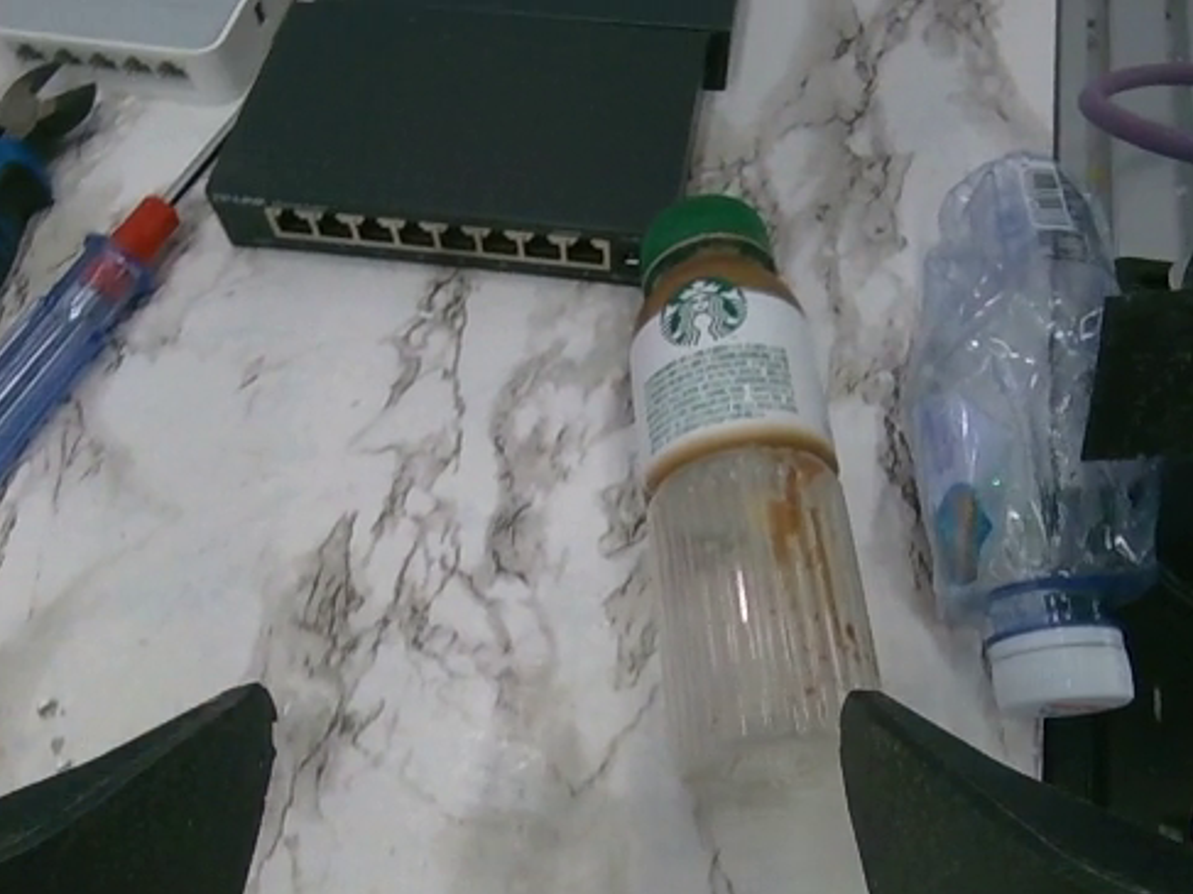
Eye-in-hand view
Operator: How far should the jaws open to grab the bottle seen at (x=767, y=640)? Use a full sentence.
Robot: The bottle seen at (x=767, y=640) measures 49 mm across.
